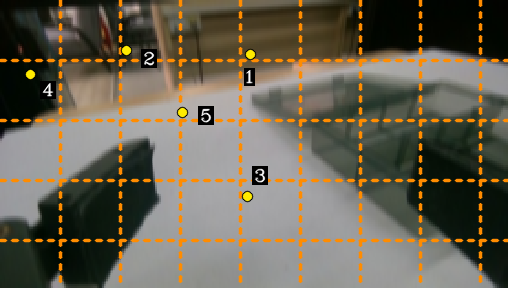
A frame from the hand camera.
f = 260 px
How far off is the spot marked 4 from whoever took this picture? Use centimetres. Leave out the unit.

108.9

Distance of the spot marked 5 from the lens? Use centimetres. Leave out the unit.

36.3

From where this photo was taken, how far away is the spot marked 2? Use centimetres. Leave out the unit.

340.6

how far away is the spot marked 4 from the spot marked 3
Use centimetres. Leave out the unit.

132.1

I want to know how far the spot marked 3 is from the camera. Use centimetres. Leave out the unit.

21.8

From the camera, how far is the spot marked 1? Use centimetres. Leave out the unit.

151.8

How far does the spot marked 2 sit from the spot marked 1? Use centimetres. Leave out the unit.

260.9

